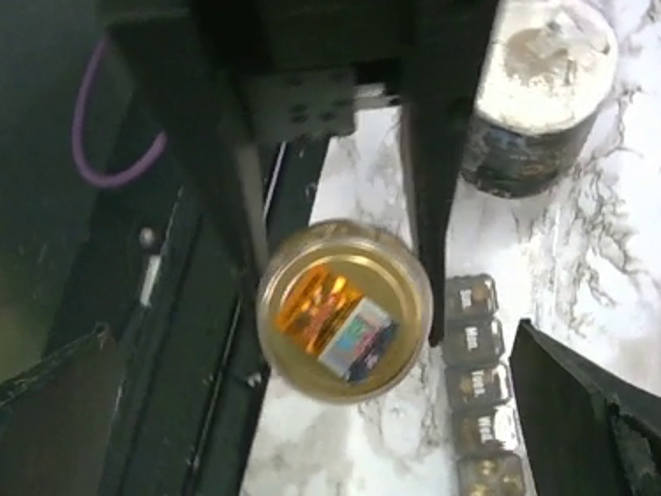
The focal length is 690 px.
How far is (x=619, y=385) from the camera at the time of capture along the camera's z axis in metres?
0.108

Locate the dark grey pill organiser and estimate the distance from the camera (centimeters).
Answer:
(487, 435), 42.2 centimeters

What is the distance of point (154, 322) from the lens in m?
0.484

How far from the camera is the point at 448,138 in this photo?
19.3cm

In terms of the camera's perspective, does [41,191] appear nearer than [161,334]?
No

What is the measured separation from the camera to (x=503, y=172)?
0.456 meters

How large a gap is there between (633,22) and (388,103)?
15.18 inches

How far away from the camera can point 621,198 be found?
0.488 m

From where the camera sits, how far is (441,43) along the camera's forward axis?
0.567ft

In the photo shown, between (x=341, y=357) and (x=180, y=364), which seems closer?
(x=341, y=357)

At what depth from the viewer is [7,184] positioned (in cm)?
53.0

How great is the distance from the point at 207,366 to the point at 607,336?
10.65 inches

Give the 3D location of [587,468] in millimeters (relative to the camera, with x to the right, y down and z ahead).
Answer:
(39, 34, 104)

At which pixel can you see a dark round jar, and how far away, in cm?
(540, 89), 40.2 cm

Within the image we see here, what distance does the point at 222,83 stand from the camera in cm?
19.4

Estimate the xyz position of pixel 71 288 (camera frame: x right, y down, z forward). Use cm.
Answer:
(-18.5, 2.9, 49.7)

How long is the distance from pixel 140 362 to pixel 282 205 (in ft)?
0.491

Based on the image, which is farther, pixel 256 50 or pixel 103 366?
pixel 256 50

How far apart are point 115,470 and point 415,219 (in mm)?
332

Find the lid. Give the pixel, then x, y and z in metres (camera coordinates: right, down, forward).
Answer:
(341,311), at (0.002, 0.015, 0.160)
